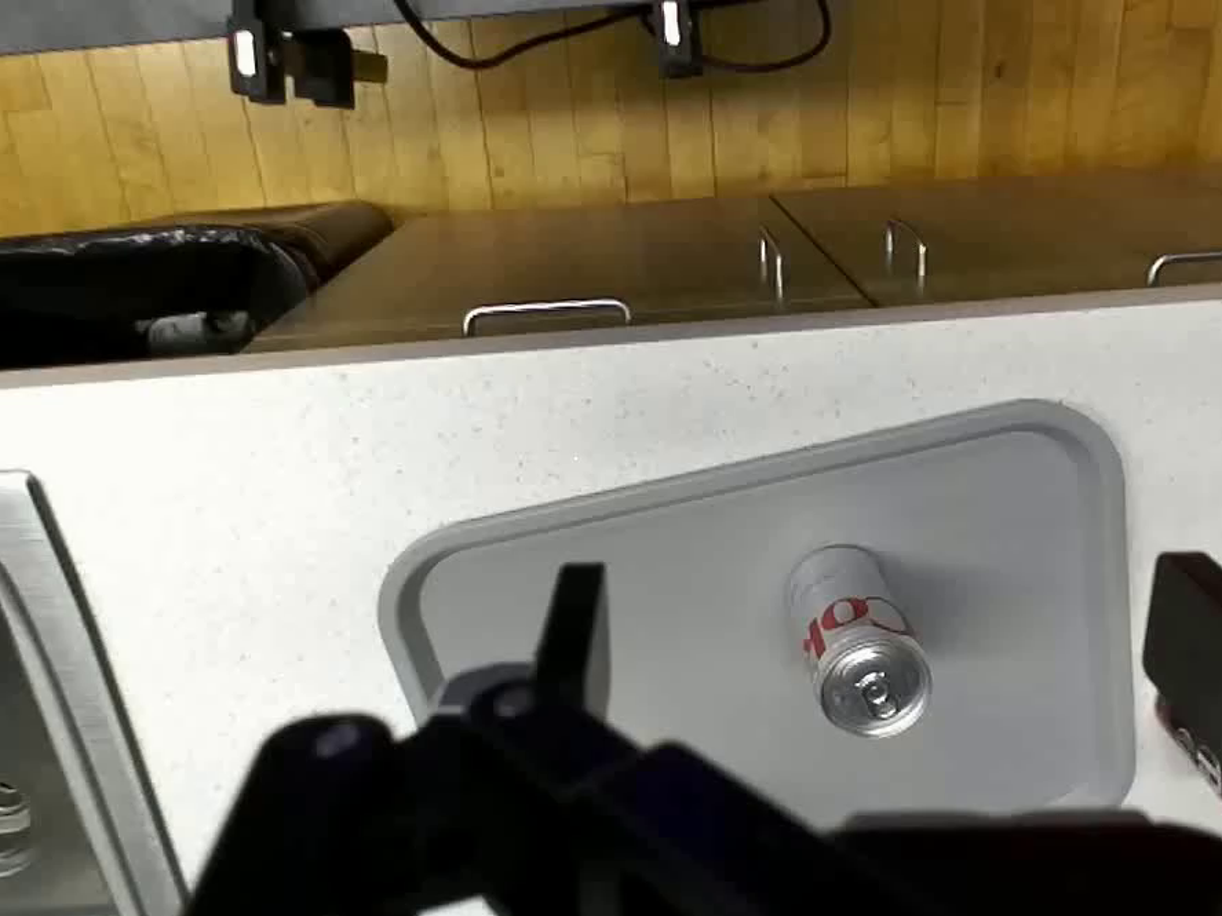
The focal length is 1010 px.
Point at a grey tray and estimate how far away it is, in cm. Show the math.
Location: (1011, 524)
Edges: (387, 649), (1128, 599)
Apparent size = √((1128 - 387)² + (649 - 599)²) = 743 px
True size ≈ 42.0 cm
Depth = focal length × true size / apparent size = 1010 × 42.0 / 743 = 57.1 cm
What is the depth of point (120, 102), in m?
1.251
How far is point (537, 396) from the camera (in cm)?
52.5
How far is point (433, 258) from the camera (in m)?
0.978
